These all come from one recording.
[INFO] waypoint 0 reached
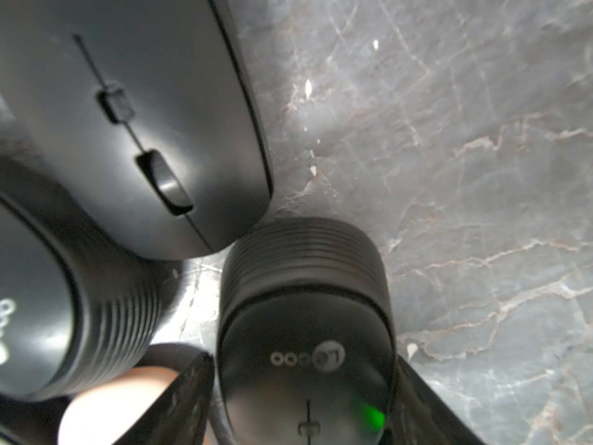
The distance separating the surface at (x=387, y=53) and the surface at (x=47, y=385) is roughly 138 millimeters.
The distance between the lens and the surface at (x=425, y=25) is 77 millimeters.
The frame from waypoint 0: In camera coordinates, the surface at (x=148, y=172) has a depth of 65 millimeters.
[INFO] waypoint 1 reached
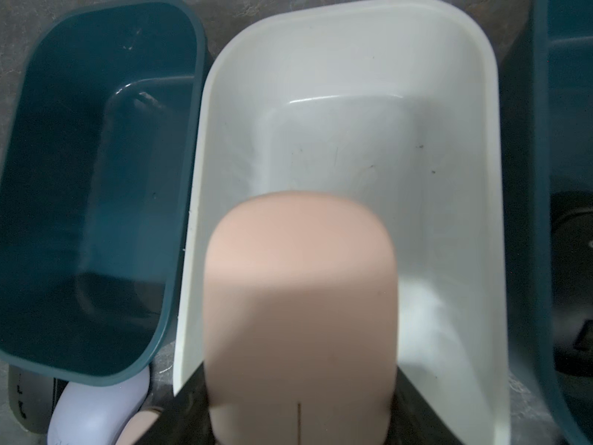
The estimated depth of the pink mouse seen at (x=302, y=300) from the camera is 66 millimeters.
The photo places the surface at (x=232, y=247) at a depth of 69 millimeters.
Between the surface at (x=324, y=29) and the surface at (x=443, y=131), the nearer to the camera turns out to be the surface at (x=324, y=29).
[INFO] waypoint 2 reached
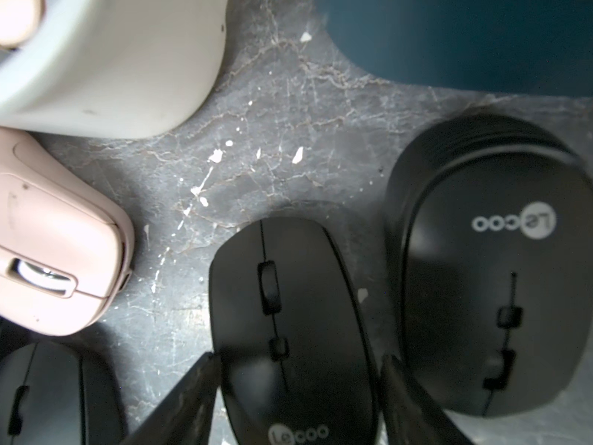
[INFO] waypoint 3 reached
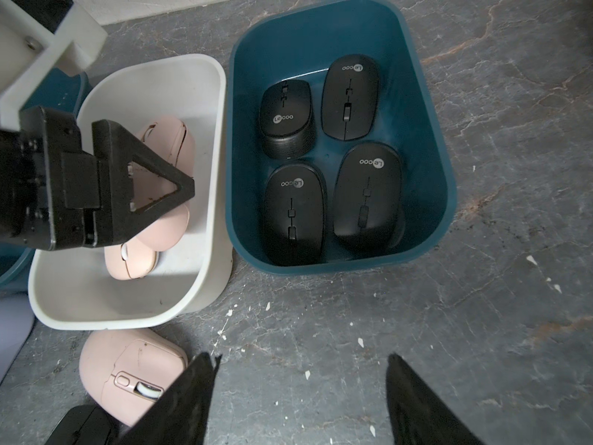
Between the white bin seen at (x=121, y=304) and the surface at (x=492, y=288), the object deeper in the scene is the white bin seen at (x=121, y=304).
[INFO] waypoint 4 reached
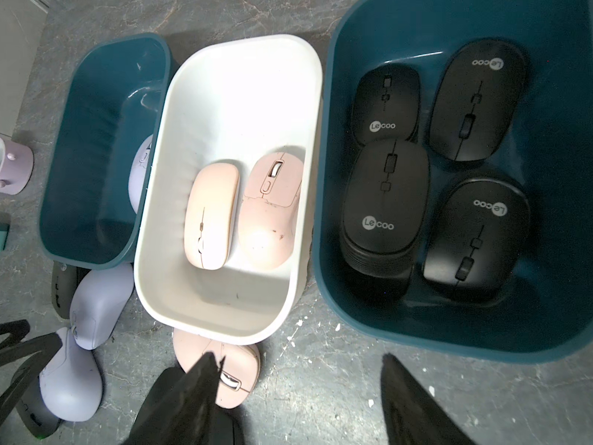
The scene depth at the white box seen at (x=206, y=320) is 221 millimeters.
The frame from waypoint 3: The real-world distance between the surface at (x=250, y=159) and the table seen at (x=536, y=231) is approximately 256 millimeters.
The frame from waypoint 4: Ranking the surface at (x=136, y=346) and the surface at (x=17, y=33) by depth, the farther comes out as the surface at (x=17, y=33).
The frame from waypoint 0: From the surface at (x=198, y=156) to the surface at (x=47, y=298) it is 55 millimeters.
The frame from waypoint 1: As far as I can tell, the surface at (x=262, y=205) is 71 millimeters from the camera.
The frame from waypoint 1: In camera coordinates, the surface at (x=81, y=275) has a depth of 233 millimeters.
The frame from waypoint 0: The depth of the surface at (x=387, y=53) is 79 millimeters.
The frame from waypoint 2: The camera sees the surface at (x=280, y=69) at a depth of 104 millimeters.
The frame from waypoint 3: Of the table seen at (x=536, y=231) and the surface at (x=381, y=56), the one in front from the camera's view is the table seen at (x=536, y=231).
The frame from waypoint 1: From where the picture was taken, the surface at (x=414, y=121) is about 177 millimeters away.
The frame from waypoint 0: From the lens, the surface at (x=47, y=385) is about 74 millimeters away.
